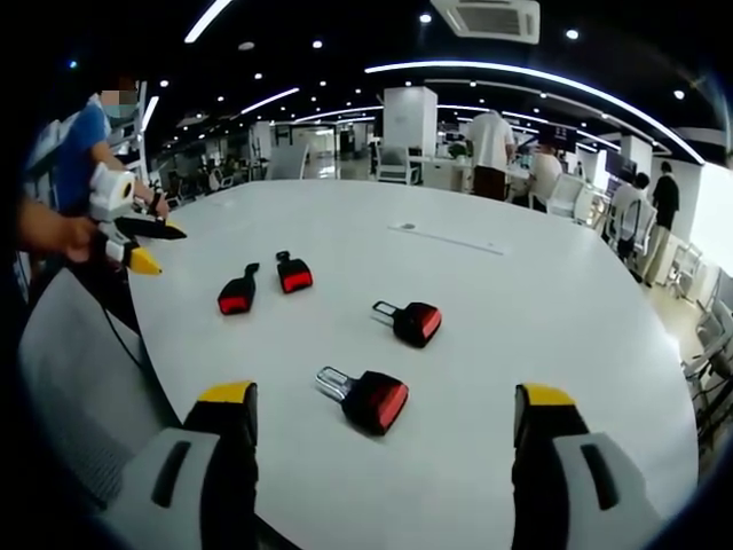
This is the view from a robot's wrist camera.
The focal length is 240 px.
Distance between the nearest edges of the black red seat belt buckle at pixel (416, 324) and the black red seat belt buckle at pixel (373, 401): 71 millimeters
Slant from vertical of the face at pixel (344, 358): 90 degrees
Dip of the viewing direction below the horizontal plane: 31 degrees
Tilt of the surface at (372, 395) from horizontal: 7 degrees
